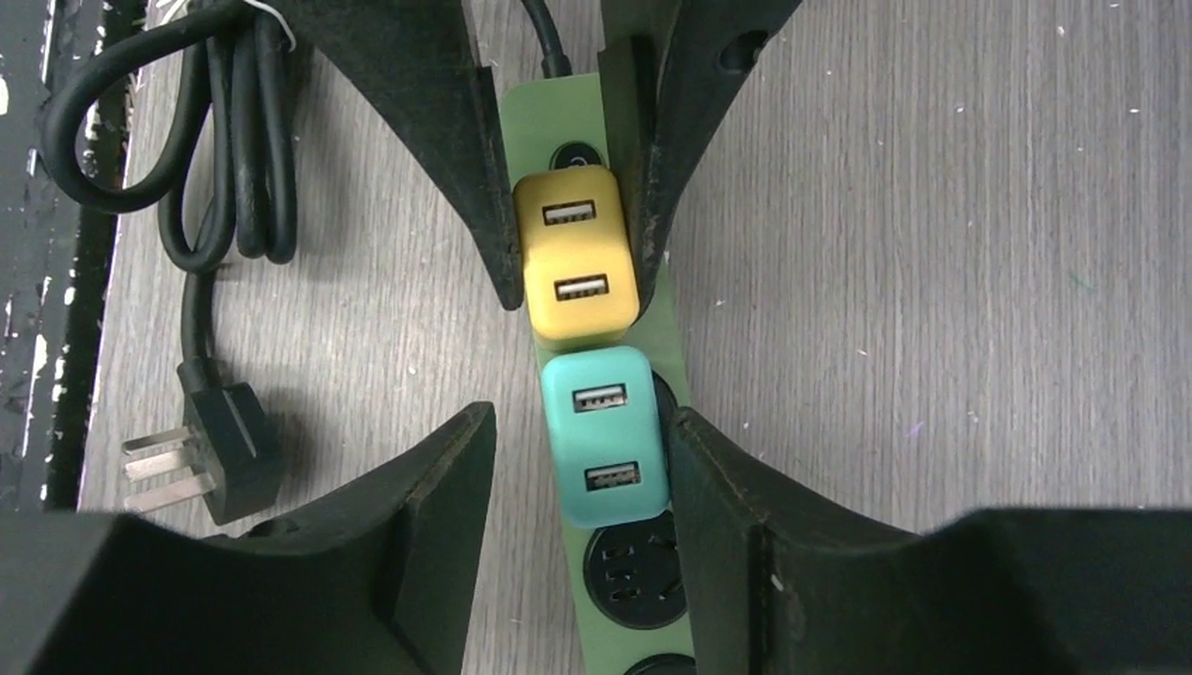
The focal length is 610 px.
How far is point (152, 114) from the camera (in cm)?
21.3
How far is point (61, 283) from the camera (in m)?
0.207
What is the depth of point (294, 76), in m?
0.217
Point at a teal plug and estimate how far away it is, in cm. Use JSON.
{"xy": [607, 436], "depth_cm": 13.8}
